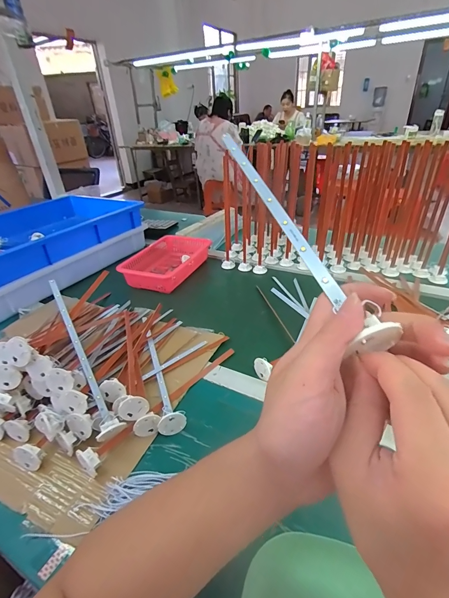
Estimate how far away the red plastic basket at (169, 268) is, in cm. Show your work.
Opposite edges: (130, 286), (206, 239)
True size ~ 25.3 cm
Size in pixels = sqrt((206 - 130)**2 + (286 - 239)**2) = 89 px
Focal length ~ 310 px
Distance = focal length * true size / size in pixels = 310 * 25.3 / 89 = 88.1 cm
